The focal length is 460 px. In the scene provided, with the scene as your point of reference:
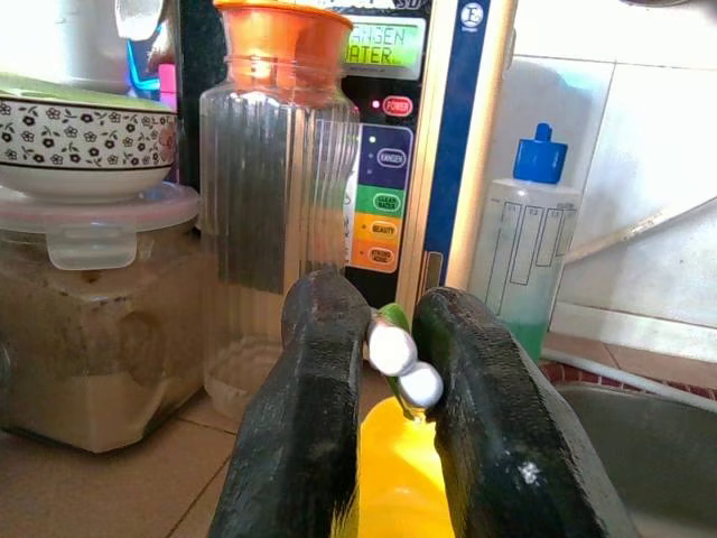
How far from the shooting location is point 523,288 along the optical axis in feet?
0.976

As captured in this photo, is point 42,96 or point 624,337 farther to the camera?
point 624,337

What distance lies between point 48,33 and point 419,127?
306mm

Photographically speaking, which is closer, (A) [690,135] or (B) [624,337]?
(A) [690,135]

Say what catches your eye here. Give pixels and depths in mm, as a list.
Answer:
- thin green-stemmed utensil (399, 363): 71 mm
- orange lid (282, 50): 230 mm
- lidded plastic tub (80, 326): 223 mm
- patterned bowl (84, 141): 215 mm

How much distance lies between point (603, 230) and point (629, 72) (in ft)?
0.489

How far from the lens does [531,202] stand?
0.931 feet

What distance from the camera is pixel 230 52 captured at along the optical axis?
24.0 centimetres

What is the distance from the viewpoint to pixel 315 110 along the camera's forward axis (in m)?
0.239

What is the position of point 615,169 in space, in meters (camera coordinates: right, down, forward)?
(0.247, -0.094, 0.437)

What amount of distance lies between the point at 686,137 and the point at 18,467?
571 millimetres

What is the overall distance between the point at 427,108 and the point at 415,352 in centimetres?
24.2

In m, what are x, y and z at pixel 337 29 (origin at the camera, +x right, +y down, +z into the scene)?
(-0.014, -0.127, 0.240)

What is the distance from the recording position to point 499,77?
27.4 cm

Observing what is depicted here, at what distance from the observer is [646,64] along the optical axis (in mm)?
411

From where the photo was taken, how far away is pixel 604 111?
16.81 inches

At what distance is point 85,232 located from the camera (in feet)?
0.723

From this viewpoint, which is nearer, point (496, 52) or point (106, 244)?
point (106, 244)
